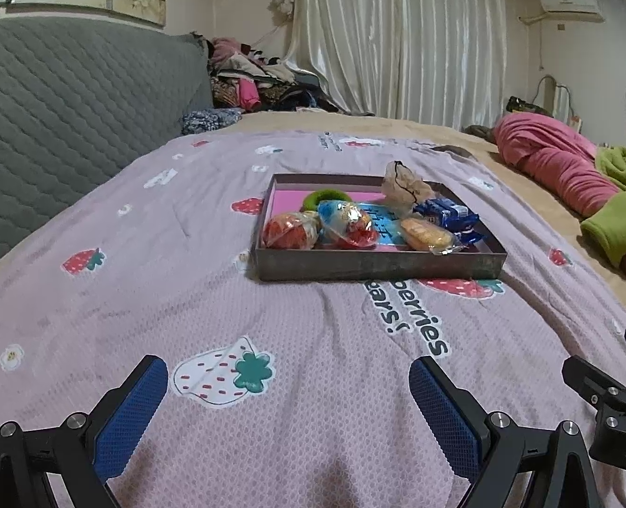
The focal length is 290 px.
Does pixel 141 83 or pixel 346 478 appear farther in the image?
pixel 141 83

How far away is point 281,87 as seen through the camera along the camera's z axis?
5.624 feet

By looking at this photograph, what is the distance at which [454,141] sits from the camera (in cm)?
109.6

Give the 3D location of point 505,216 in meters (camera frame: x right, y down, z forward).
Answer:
(0.358, -0.074, 0.446)

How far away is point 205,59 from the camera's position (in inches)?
52.31

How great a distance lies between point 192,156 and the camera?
0.64 m

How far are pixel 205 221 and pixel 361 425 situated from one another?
1.063ft

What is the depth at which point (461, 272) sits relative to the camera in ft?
1.00

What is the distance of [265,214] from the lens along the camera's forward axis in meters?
0.37

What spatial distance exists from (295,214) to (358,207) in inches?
2.94

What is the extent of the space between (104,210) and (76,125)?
0.36 m

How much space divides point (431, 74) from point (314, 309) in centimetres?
288.6

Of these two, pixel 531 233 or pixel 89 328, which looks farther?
pixel 531 233

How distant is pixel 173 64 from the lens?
3.267 ft

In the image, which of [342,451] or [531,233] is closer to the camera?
[342,451]

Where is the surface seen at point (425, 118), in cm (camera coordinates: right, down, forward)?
(111.7, -133.3, 246.3)

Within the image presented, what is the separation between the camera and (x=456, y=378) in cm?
18.5
